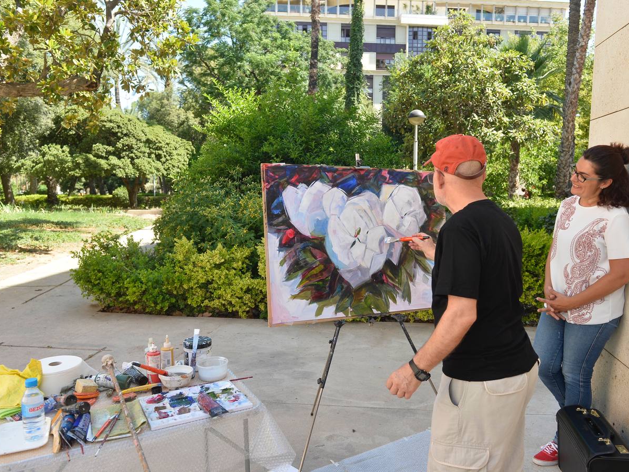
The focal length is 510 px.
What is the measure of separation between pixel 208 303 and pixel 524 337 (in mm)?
4810

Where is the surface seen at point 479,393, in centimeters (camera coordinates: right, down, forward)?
(60, 57, 185)

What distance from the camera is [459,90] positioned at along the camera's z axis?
523 inches

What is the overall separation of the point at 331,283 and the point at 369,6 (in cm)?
5871

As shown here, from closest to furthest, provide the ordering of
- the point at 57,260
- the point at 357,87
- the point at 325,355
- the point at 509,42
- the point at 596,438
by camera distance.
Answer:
the point at 596,438 < the point at 325,355 < the point at 57,260 < the point at 509,42 < the point at 357,87

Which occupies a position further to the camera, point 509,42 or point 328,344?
point 509,42

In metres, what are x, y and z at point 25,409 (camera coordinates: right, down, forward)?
(-1.24, 0.75, 2.18)

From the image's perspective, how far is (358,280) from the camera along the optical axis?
3.54 m

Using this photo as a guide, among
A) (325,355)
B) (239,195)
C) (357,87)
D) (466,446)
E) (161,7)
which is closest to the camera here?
(466,446)

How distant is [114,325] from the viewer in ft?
19.8

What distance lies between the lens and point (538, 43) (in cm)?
2549

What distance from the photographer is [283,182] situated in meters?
3.39

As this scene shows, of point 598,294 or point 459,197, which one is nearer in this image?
point 459,197

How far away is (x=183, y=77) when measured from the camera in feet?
91.6

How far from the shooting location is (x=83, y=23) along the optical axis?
8392mm

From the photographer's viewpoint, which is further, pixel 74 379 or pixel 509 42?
pixel 509 42

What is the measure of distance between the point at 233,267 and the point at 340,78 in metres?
28.3

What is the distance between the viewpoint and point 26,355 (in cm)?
501

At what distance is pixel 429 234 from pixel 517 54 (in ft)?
41.5

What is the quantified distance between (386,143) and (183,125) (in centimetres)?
2499

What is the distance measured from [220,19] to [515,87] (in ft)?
56.4

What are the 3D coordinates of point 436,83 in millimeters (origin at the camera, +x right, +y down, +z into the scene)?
(3285, -4101, 13645)

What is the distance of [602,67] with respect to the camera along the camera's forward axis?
2996 mm
